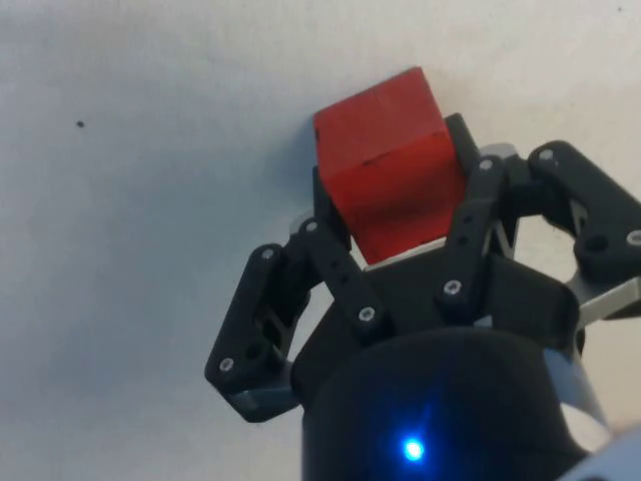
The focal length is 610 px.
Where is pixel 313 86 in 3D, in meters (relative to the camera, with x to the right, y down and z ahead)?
(-0.004, -0.068, 0.250)

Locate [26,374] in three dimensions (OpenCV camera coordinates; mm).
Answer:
(-164, 68, 341)

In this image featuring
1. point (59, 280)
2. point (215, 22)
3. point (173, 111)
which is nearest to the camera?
point (215, 22)

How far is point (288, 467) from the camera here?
42.6cm

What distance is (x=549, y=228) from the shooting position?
0.314m

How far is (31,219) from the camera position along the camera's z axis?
0.913ft

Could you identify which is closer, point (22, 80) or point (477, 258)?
point (477, 258)

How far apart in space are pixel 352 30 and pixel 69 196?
0.143 m

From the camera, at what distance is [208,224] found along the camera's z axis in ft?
0.950

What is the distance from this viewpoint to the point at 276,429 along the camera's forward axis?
0.397 meters

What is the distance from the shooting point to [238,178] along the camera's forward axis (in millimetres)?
275

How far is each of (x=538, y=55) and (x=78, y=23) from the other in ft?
0.591

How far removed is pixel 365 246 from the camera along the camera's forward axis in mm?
225

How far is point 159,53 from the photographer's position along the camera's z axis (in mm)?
236

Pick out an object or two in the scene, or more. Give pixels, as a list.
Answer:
- cube [386, 165]

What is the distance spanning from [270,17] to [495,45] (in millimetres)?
91

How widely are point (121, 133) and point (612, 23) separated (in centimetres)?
20.5

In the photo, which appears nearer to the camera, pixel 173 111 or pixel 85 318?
pixel 173 111
